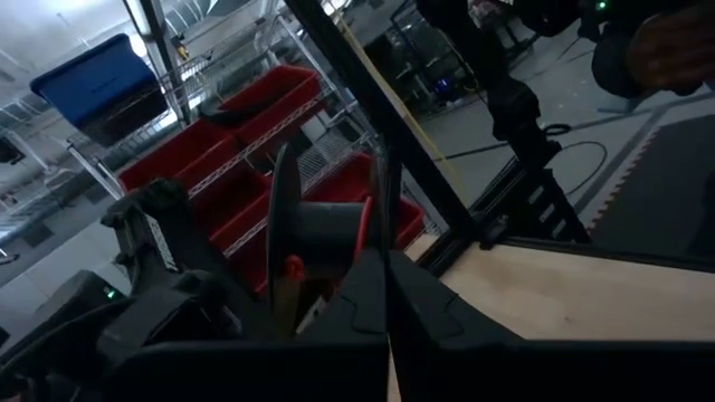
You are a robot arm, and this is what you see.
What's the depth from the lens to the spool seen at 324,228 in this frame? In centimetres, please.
About 12.0cm
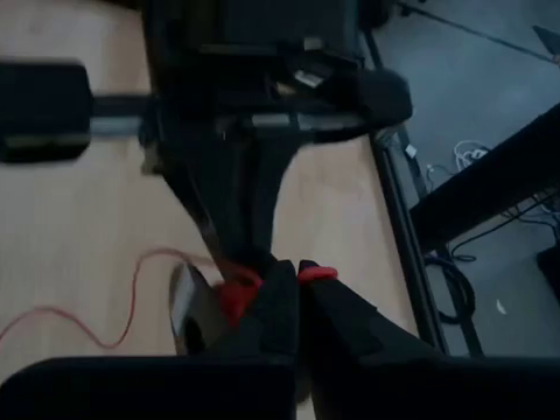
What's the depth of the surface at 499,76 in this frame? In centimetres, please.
About 278.1cm
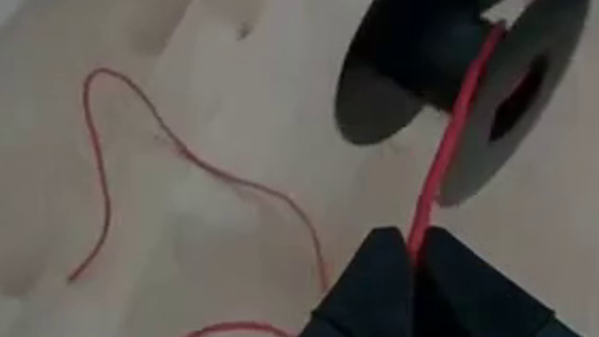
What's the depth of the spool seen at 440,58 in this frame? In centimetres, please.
About 17.0cm
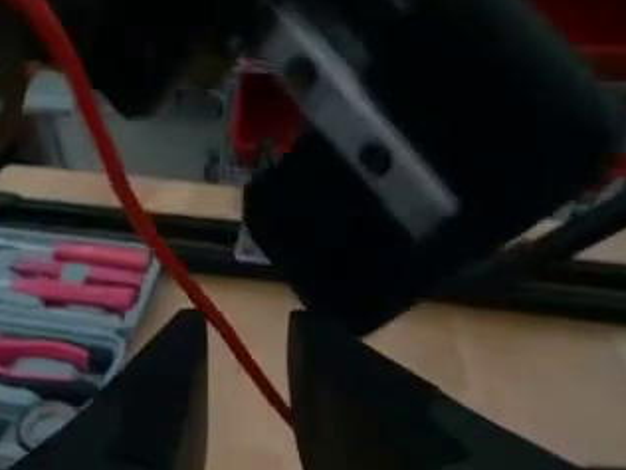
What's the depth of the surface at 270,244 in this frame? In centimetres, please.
About 12.5cm
